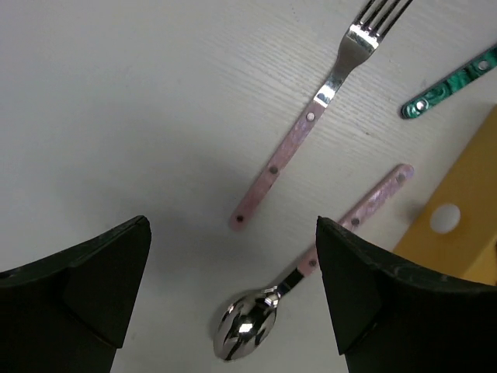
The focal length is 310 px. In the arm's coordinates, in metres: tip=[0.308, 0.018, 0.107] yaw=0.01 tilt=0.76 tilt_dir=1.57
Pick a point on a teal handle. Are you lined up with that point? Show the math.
Teal handle: pixel (480, 65)
Where the gripper would land if lowered straight down: (236, 195)
Offset right in the image ≈ 0.169 m
Offset up in the image ≈ 0.093 m
Image right, in the arm's axes = (cos(yaw), sin(yaw)) = (cos(0.01), sin(0.01)) = (1.000, 0.010)
Image up, in the arm's axes = (-sin(yaw), cos(yaw)) = (-0.010, 1.000)
Move = offset right * image right + offset up * image up = 0.169 * (1.000, 0.010) + 0.093 * (-0.010, 1.000) = (0.168, 0.095) m
New position = tip + move = (0.308, 0.018) + (0.168, 0.095) = (0.476, 0.113) m
Distance to move = sqrt(0.168^2 + 0.095^2) = 0.193 m
Lined up (within 0.02 m)? 0.193 >= 0.02, so no
